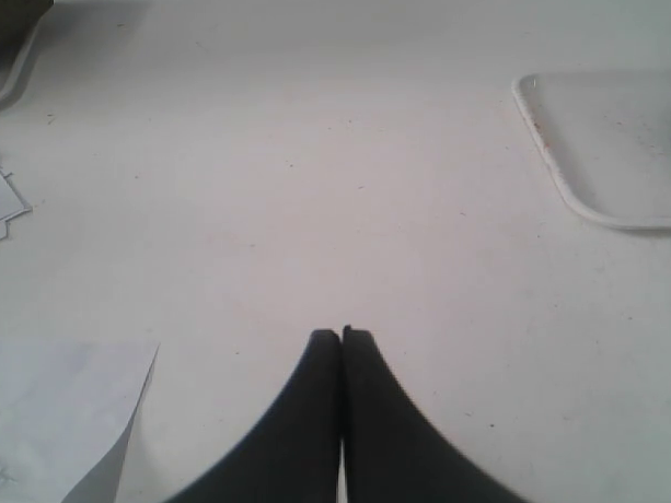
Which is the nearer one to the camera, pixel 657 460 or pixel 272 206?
pixel 657 460

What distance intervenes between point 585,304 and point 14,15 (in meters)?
0.554

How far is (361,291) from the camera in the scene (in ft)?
1.009

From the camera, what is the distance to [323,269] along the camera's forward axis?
12.61 inches

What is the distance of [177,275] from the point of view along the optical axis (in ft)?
1.052

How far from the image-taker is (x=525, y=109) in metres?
0.423

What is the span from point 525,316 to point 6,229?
32.5 centimetres

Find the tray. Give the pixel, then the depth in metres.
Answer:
(599, 152), 0.393 metres

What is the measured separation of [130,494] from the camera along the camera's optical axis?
23.4 centimetres

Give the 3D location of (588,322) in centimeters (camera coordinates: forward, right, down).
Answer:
(29.0, 13.4, 3.7)

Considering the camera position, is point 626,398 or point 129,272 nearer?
point 626,398

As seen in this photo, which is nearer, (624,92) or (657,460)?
(657,460)

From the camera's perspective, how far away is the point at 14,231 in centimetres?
35.1

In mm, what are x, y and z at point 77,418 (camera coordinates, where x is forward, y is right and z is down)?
(259, -121, 78)

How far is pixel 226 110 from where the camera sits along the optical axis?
1.477 ft

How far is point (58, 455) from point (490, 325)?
0.710ft

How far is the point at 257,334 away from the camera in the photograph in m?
0.289

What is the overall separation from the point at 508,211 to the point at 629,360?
0.118 m
